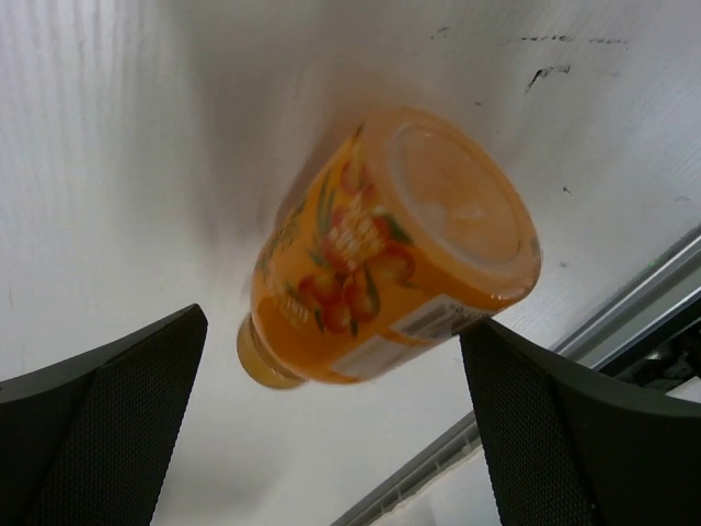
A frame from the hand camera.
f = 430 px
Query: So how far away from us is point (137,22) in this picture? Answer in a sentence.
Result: Point (137,22) is at a depth of 11.0 cm.
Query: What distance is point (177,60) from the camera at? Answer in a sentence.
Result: The depth at point (177,60) is 11.8 cm.
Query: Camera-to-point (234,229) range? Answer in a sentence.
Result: From where the picture was taken, point (234,229) is about 16.6 cm away.
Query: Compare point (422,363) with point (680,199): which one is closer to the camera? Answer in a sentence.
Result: Looking at point (422,363) and point (680,199), the camera sits closer to point (680,199).
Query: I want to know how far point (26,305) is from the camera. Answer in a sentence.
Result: Point (26,305) sits 17.9 cm from the camera.
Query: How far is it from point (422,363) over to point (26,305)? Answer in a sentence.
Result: The vector from point (422,363) to point (26,305) has a length of 20.4 cm.
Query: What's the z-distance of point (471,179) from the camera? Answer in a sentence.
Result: Point (471,179) lies at roughly 11.7 cm from the camera.
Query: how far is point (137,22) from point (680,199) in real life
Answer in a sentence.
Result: The Euclidean distance from point (680,199) to point (137,22) measures 22.2 cm.
